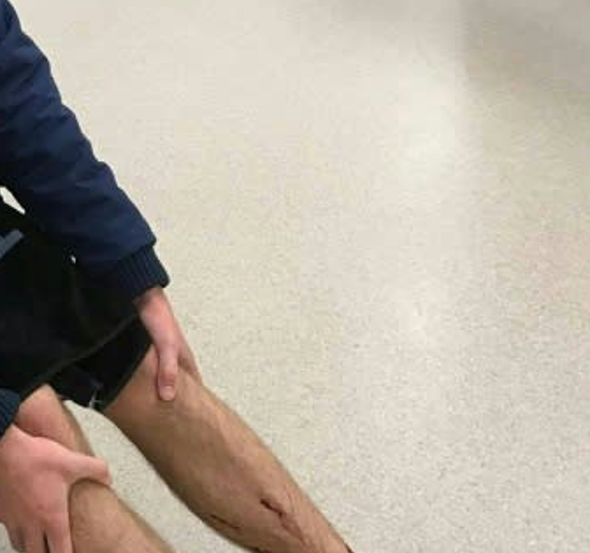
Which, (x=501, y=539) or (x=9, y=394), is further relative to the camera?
(x=501, y=539)

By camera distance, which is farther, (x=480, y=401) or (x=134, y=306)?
(x=480, y=401)

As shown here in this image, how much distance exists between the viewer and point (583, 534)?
1.78 meters

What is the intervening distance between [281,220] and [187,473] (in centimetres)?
110

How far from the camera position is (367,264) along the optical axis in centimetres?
236

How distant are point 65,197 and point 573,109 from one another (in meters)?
1.60

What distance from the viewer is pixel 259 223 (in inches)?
97.8

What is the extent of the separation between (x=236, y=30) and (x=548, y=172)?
3.11ft

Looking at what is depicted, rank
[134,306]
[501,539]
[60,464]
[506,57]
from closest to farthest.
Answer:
[60,464], [134,306], [501,539], [506,57]

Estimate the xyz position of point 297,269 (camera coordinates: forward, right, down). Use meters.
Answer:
(2.35, 0.00, -0.01)

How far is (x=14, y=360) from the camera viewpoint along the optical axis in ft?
4.51

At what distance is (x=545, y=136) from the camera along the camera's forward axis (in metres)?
2.77

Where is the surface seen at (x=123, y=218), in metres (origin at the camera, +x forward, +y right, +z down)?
(1.48, -0.17, -0.06)

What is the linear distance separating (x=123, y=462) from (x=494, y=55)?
154cm

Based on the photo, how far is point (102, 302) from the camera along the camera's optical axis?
4.74 feet

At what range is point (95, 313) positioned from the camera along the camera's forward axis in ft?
4.70

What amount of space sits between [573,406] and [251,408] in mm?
422

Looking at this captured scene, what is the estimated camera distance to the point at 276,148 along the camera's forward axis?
9.02ft

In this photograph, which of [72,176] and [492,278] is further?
[492,278]

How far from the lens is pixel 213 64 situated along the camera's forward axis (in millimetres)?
3132

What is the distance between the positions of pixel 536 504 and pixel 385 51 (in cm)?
153

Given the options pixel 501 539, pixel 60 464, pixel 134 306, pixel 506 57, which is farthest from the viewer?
pixel 506 57

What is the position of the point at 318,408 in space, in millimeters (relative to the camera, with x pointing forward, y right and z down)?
(2017, 31, 176)
